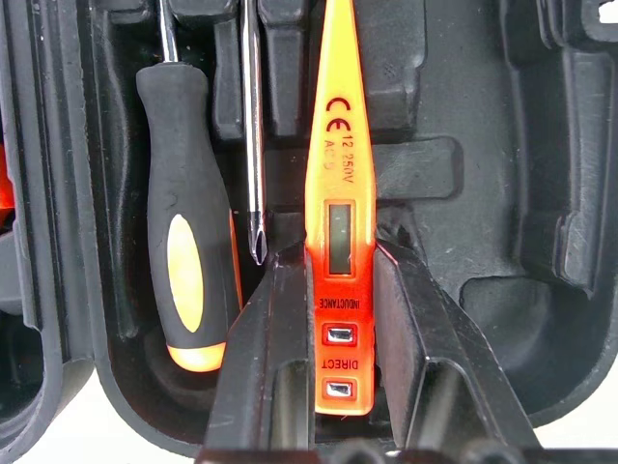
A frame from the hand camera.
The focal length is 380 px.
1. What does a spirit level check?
whether a surface is level or plumb
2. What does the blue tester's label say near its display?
The tester is orange, not blue, and the label just below its display reads INDUCTANCE.
3. distance camera the slim orange tester located at x=338, y=203
Use a full sentence.
The slim orange tester located at x=338, y=203 lies at roughly 89 mm from the camera.
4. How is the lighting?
bright, with some glare
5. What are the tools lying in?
a black molded plastic case
6. what depth is the black-and-orange screwdriver located at x=184, y=262 at
Use a full sentence.
Looking through the camera, the black-and-orange screwdriver located at x=184, y=262 is about 99 mm away.
